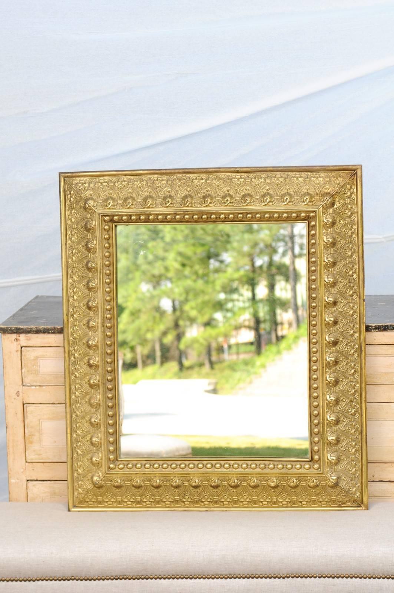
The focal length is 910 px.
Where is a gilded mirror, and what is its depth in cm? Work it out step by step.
Pixel: (215, 337)
Endpoints: (205, 171), (222, 508)
Size in the image = √((222 − 205)² + (508 − 171)²) = 337 px
Real size ≈ 82.8 cm
Depth = focal length × real size / size in the image = 910 × 82.8 / 337 = 223.6 cm
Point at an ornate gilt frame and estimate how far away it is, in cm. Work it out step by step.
Pixel: (325, 336)
Endpoints: (205, 170), (228, 507)
Size in the image = √((228 − 205)² + (507 − 170)²) = 338 px
Real size ≈ 82.8 cm
Depth = focal length × real size / size in the image = 910 × 82.8 / 338 = 222.9 cm
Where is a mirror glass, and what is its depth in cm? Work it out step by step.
Pixel: (212, 340)
Endpoints: (209, 225), (216, 456)
Size in the image = √((216 − 209)² + (456 − 225)²) = 231 px
Real size ≈ 56.9 cm
Depth = focal length × real size / size in the image = 910 × 56.9 / 231 = 224.2 cm
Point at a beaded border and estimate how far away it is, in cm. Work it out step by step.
Pixel: (111, 344)
Endpoints: (198, 212), (218, 470)
Size in the image = √((218 − 198)² + (470 − 212)²) = 259 px
Real size ≈ 63.5 cm
Depth = focal length × real size / size in the image = 910 × 63.5 / 259 = 223.1 cm
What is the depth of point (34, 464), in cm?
235.4
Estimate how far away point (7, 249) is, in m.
2.94
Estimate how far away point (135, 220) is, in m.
2.22
